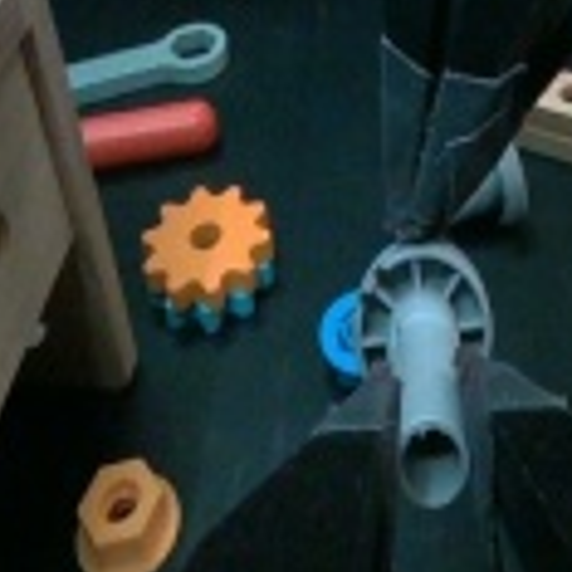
The actual distance between the surface at (315,144) and the surface at (212,246) is close to 3 in.
The actual distance between the surface at (281,383) and the surface at (545,286) is close to 4 in.
The actual distance between the surface at (193,383) and the surface at (276,173) is close to 4 in.
The distance between the lens and the surface at (193,383) is 12 in.
The surface at (198,183) has a depth from the camera of 15 in.
Looking through the camera, the surface at (315,144) is about 15 in away.
